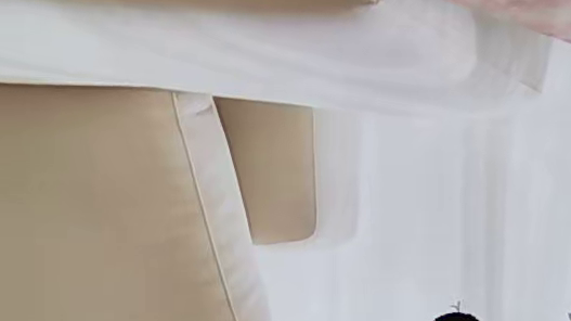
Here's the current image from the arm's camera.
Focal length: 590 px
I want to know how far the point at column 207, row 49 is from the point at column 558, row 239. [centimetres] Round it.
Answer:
53
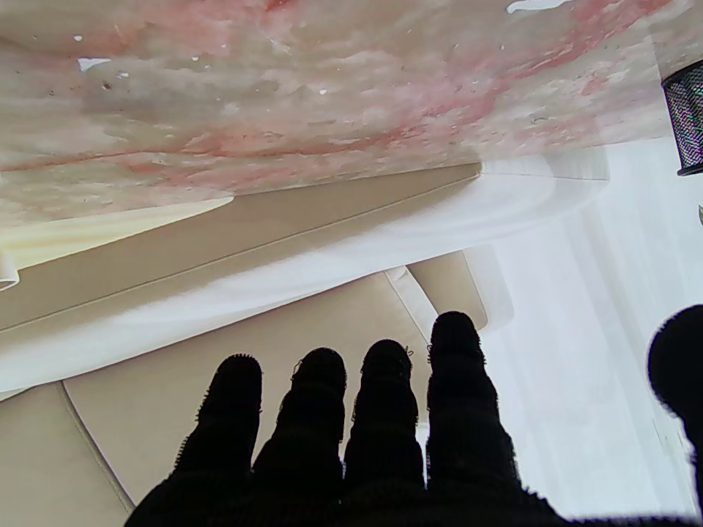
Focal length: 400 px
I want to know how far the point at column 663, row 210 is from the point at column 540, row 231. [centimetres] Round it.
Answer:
30
